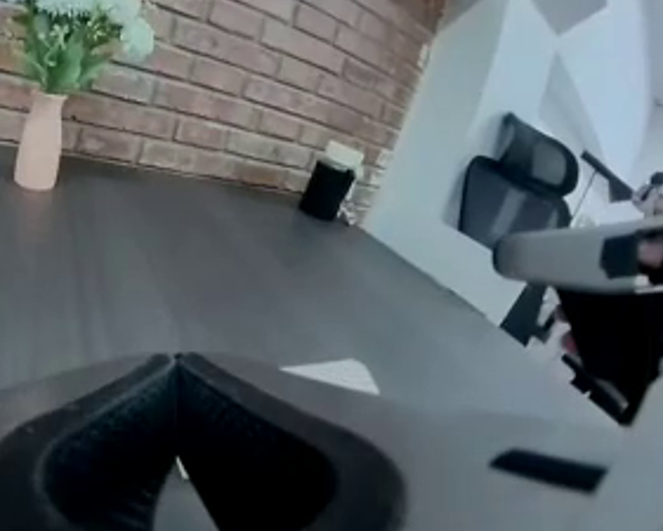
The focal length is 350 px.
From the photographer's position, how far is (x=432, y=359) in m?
0.458

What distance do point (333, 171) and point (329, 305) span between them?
0.351 metres

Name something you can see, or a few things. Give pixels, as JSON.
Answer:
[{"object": "case", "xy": [336, 376]}]

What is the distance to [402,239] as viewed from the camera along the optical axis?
82.6 centimetres

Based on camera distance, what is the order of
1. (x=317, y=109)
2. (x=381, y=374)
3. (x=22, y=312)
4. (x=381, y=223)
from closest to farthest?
1. (x=22, y=312)
2. (x=381, y=374)
3. (x=317, y=109)
4. (x=381, y=223)

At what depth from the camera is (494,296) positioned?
0.705 m

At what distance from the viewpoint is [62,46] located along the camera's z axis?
0.238m

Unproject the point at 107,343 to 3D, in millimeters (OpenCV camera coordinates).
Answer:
(-157, 67, 233)

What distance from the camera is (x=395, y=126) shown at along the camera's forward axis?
0.999 metres

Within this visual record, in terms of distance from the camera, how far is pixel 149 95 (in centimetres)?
51.6

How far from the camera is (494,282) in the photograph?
70.5 cm

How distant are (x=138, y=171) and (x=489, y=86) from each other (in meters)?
0.862

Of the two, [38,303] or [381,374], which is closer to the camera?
[38,303]

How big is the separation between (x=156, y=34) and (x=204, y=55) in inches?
3.92

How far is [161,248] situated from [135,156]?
0.299m

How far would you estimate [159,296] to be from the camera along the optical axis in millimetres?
311

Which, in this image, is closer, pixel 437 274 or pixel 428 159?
pixel 437 274

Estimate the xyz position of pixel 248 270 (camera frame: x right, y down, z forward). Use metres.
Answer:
(-0.097, 0.008, 0.437)
